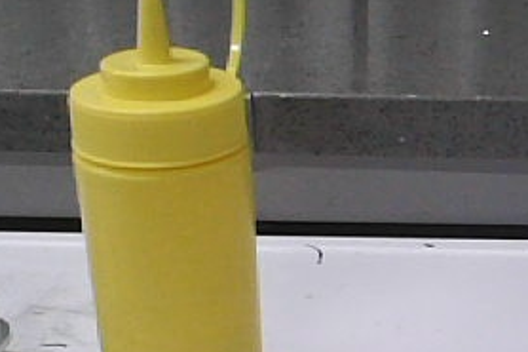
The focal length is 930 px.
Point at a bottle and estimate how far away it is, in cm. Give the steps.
Position in the image: (164, 177)
Endpoints: (81, 200), (254, 195)
Apparent size = √((254 − 81)² + (200 − 195)²) = 173 px
Actual size ≈ 6.1 cm
Depth = focal length × actual size ÷ apparent size = 930 × 6.1 ÷ 173 = 32.8 cm
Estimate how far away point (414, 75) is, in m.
0.60
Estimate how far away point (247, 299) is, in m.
0.36
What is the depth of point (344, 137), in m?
0.56
